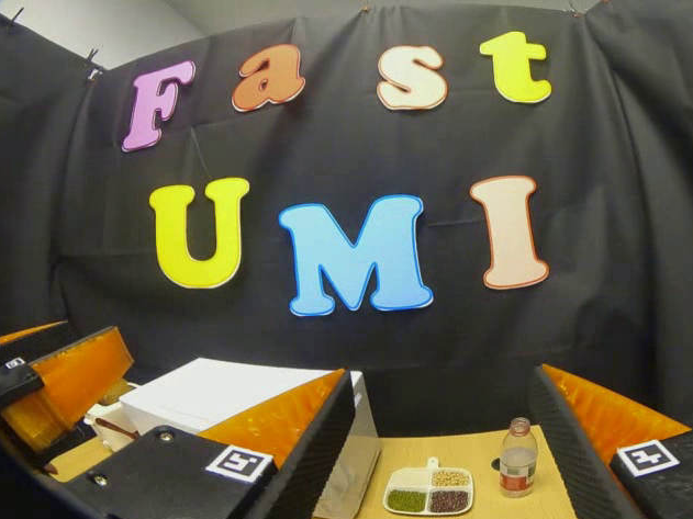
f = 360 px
the spot at x=534, y=488 distance from viewpoint (cm): 44.0
distance from camera to the spot at x=552, y=319 (cm): 73.8
the spot at x=495, y=492 depth (from camera) (cm): 46.2
the spot at x=271, y=236 to the spot at x=534, y=488 straight line (cm): 84.4
the spot at x=271, y=236 camera range (cm): 87.4
farther from camera (the spot at x=477, y=155 vs the spot at x=188, y=63): spot at x=188, y=63
